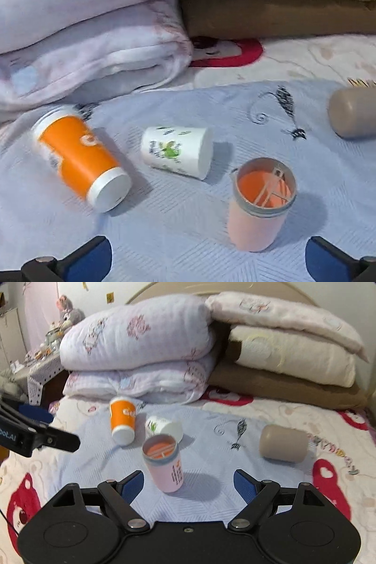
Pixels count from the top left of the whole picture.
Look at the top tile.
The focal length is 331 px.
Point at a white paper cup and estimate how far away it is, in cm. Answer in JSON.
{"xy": [177, 152], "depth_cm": 39.1}
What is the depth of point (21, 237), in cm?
37.1
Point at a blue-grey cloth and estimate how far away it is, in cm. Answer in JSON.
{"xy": [157, 244], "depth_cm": 37.8}
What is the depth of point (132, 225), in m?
0.392
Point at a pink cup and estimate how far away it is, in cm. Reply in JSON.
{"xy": [261, 206], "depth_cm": 28.4}
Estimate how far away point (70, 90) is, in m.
0.487
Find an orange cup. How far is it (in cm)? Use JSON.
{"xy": [82, 158], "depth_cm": 37.0}
